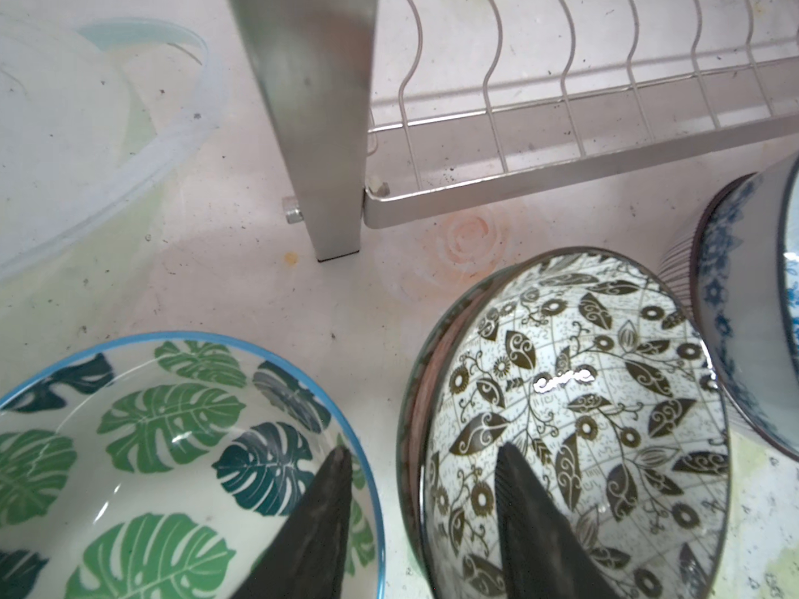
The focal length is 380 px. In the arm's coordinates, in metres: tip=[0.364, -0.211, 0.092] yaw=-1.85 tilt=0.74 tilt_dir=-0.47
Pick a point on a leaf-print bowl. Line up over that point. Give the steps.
Leaf-print bowl: pixel (120, 488)
Going straight down, the gripper lands at: (418, 467)
Error right in the picture ~ -0.098 m
Error up in the picture ~ -0.015 m
Picture right, in the arm's axes = (cos(yaw), sin(yaw)) = (cos(-1.85), sin(-1.85)) = (-0.276, -0.961)
Picture up, in the arm's axes = (-sin(yaw), cos(yaw)) = (0.961, -0.276)
Move = error right * picture right + error up * picture up = -0.098 * (-0.276, -0.961) + (-0.015) * (0.961, -0.276) = (0.013, 0.098) m
Target = tip + move = (0.364, -0.211) + (0.013, 0.098) = (0.377, -0.113) m
Length of the move = sqrt(0.013**2 + 0.098**2) = 0.099 m
Lined up already (within 0.02 m)? 0.099 >= 0.02, so no
